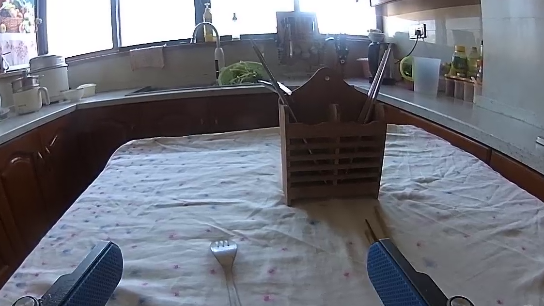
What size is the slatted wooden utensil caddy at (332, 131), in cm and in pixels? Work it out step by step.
Actual size: about 18.9 cm
Opposite edges: (329, 69), (337, 197)
Apparent size = sqrt((337 - 329)^2 + (197 - 69)^2) = 128 px
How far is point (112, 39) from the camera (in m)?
1.97
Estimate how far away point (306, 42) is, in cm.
166.4
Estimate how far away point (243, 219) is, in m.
0.38
